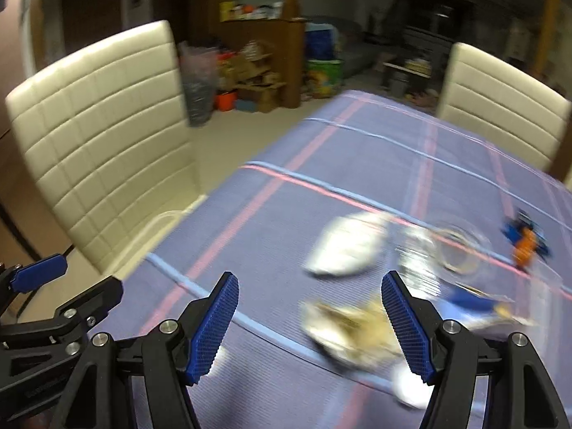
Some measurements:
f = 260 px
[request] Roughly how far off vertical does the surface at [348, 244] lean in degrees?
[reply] 69
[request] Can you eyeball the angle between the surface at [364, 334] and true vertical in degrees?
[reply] 56
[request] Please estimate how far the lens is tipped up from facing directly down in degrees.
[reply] 44
